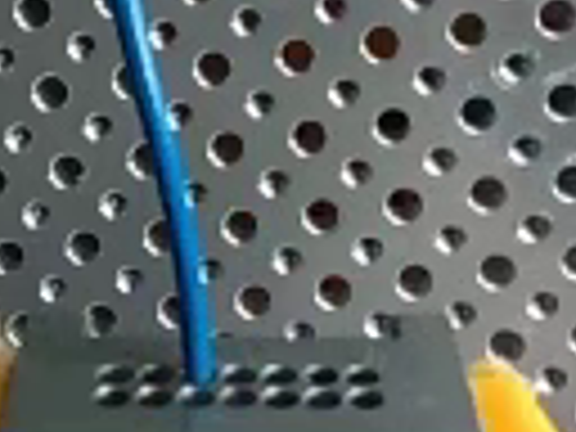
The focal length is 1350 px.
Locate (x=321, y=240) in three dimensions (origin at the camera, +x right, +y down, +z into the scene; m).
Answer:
(0.008, 0.006, 0.333)

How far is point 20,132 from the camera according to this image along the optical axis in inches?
13.03

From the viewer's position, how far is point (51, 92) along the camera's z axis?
32.9 centimetres

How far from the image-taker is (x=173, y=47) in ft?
1.045

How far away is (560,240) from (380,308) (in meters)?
0.047

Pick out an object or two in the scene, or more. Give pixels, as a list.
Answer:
- blue cable (141, 33)
- dark grey connector (240, 420)

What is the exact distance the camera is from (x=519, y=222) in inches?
12.95

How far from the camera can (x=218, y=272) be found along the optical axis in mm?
337

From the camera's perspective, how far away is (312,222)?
1.098 feet

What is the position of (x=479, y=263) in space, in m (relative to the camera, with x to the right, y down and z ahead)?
(0.047, 0.012, 0.333)

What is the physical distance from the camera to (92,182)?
1.083ft

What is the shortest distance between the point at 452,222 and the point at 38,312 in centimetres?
10.7

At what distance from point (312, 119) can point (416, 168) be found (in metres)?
0.028

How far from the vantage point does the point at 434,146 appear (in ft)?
1.062
